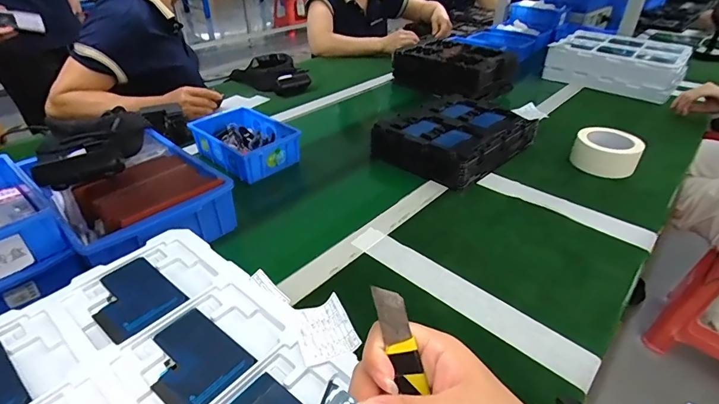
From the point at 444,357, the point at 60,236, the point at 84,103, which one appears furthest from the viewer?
the point at 84,103

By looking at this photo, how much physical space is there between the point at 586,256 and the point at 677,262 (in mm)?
1109

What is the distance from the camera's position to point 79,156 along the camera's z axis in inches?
21.40

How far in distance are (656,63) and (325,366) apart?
46.78 inches

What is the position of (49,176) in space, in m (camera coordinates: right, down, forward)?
(-0.413, -0.034, 0.537)

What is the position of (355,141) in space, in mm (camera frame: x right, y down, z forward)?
(-18, -249, 1651)

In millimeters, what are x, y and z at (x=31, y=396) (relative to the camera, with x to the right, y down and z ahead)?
(-250, 148, 307)

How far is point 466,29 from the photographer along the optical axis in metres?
1.515

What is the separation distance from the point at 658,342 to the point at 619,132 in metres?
0.845

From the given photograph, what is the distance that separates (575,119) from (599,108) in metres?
0.113

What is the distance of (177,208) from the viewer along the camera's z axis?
53.5cm

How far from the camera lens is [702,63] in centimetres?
132.2

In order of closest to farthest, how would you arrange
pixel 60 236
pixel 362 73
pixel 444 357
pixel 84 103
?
pixel 444 357 < pixel 60 236 < pixel 84 103 < pixel 362 73

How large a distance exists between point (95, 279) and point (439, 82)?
3.080 feet

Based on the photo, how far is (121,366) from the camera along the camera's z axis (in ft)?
1.066

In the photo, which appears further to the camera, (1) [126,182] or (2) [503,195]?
(2) [503,195]

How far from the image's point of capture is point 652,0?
196.6cm

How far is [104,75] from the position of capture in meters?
0.908

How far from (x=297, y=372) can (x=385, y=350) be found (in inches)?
5.05

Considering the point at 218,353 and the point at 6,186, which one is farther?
the point at 6,186

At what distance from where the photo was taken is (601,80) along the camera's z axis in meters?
1.114

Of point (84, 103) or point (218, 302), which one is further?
point (84, 103)

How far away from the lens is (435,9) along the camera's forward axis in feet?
4.936
